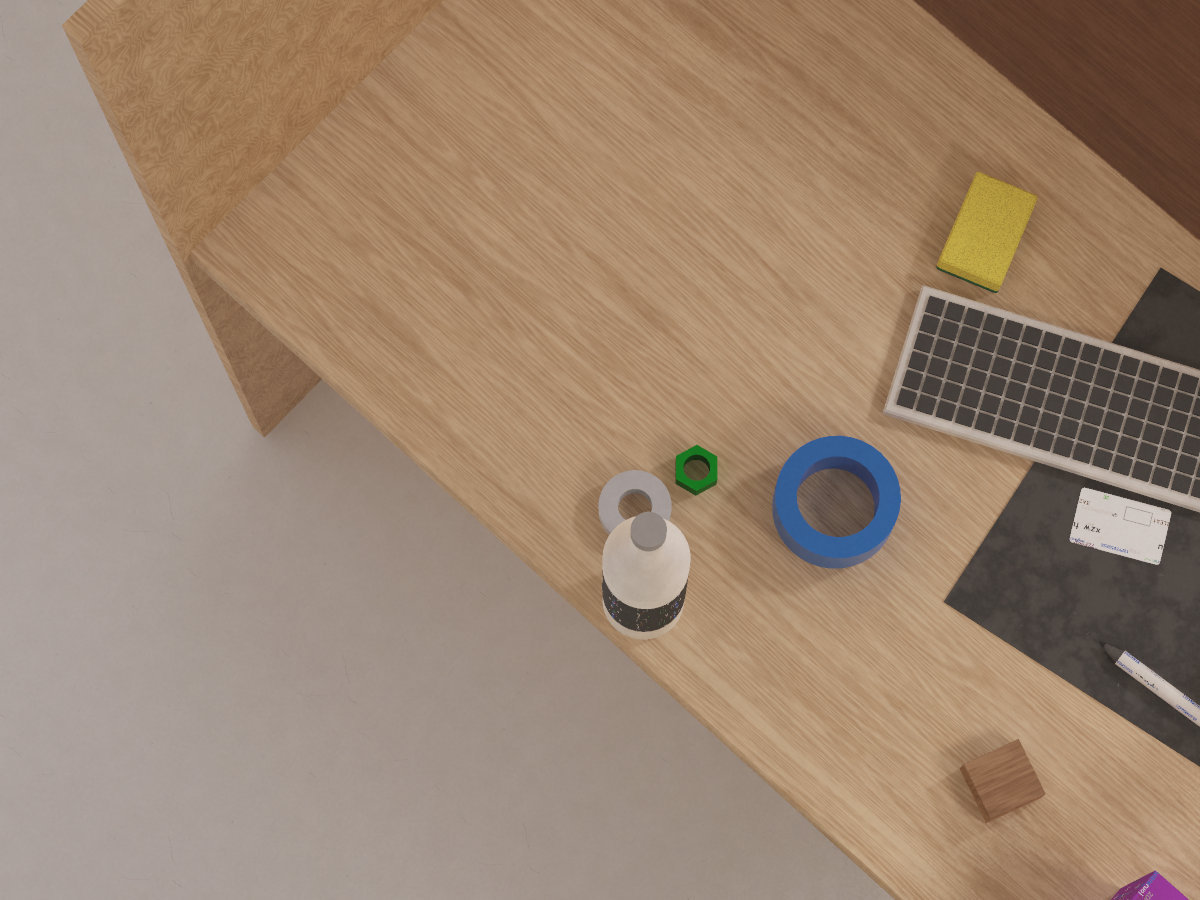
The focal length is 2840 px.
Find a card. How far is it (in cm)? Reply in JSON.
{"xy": [1120, 526], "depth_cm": 264.5}
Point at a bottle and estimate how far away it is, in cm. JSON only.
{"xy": [645, 576], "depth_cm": 241.2}
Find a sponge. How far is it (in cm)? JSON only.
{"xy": [986, 232], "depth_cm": 268.6}
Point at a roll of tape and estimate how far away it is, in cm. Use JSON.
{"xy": [632, 486], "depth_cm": 263.7}
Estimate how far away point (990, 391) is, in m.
2.66
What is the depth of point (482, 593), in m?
3.33
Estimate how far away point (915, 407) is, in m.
2.66
